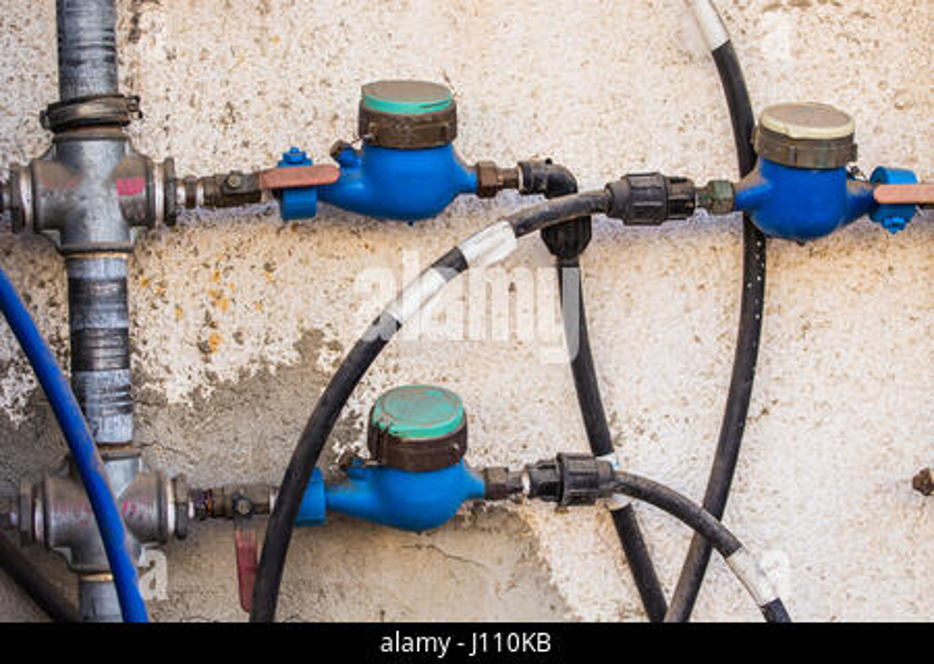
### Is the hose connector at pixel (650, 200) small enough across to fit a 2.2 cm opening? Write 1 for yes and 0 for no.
0

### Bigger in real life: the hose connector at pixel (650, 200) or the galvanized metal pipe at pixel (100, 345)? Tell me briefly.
The galvanized metal pipe is bigger in reality.

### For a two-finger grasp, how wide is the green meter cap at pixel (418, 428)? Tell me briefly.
About 8 cm, judging by the image.

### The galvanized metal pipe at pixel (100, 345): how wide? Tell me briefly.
I'd put it at 4 cm.

